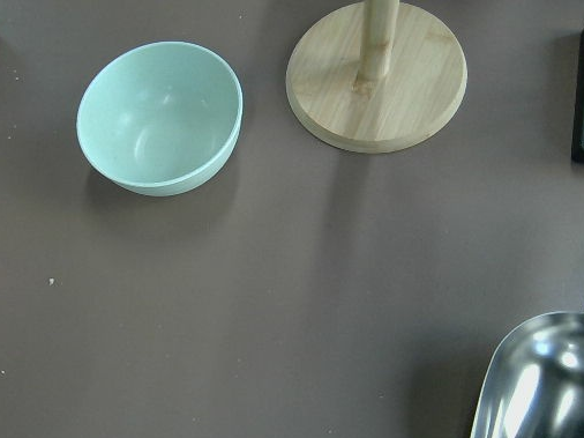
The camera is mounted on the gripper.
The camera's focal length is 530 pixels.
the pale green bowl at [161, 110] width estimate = 13.1 centimeters
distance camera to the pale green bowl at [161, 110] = 46.8 centimeters
